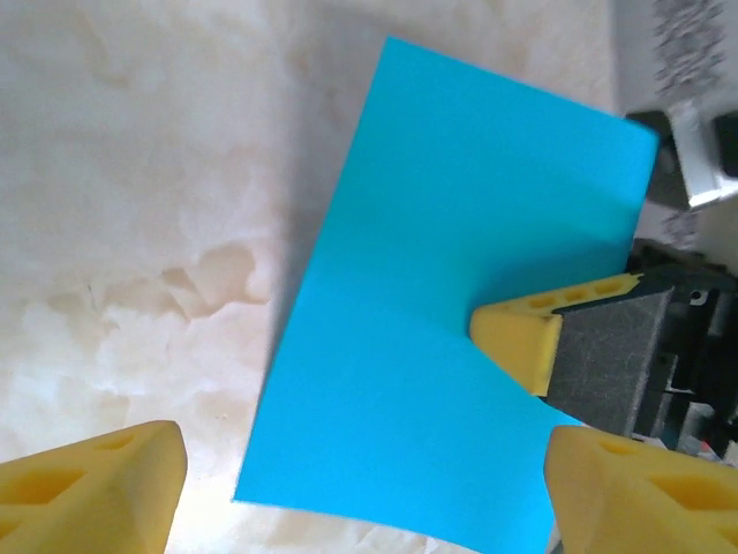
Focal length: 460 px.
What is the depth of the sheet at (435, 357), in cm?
19.2
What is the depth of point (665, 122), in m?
0.171
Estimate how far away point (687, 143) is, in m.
0.162
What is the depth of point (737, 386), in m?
0.148
